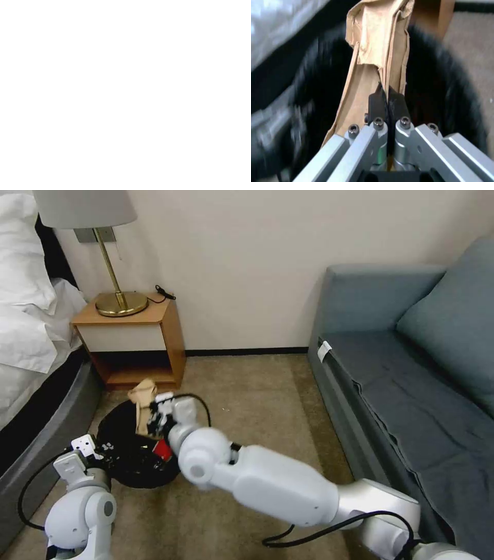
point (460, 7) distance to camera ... 78 cm
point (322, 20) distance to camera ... 57 cm
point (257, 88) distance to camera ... 46 cm
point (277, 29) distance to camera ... 43 cm
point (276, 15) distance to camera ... 42 cm
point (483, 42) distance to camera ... 64 cm
